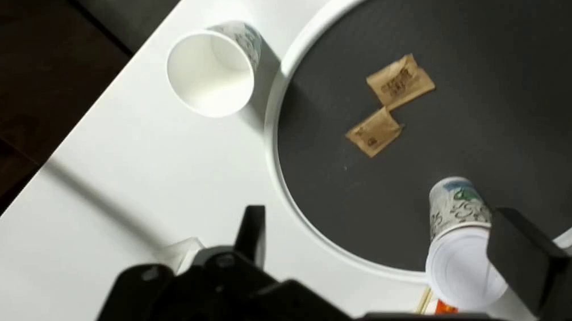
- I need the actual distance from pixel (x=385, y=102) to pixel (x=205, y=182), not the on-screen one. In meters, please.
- about 0.280 m
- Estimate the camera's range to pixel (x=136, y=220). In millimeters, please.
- about 673 mm
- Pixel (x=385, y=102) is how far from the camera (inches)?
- about 19.6 in
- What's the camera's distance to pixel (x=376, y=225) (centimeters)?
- about 58.7 cm
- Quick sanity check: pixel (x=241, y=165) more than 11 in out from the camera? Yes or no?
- yes
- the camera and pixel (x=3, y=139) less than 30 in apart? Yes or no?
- no
